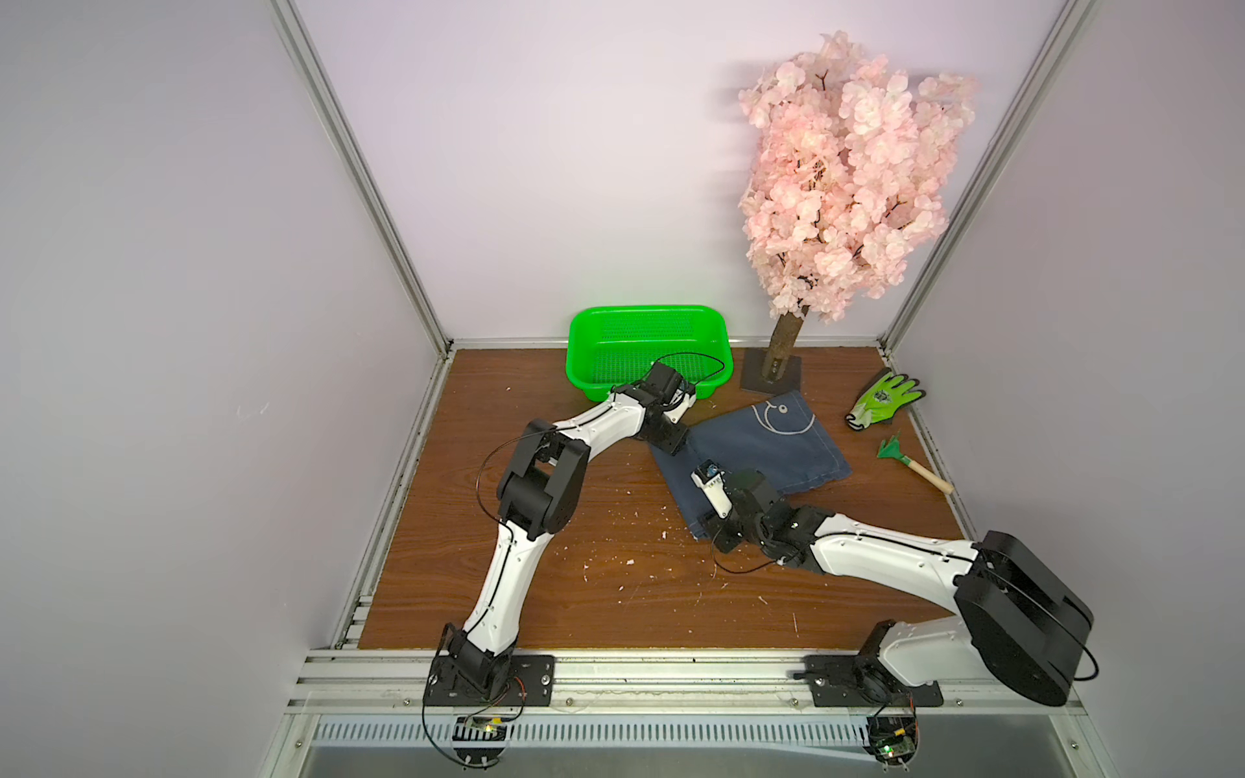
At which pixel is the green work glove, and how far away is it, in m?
(886, 395), 1.097 m
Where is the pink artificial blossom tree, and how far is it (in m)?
(847, 159), 0.669 m
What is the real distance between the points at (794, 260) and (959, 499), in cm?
64.0
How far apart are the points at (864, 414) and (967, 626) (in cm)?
67.0
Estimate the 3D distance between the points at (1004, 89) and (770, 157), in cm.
43.6
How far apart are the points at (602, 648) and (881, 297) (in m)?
0.74
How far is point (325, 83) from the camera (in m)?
0.79
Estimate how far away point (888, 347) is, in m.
1.24
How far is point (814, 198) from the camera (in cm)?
72.2
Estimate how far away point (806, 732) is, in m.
0.71
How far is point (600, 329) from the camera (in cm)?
120.6
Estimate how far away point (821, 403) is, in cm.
109.9
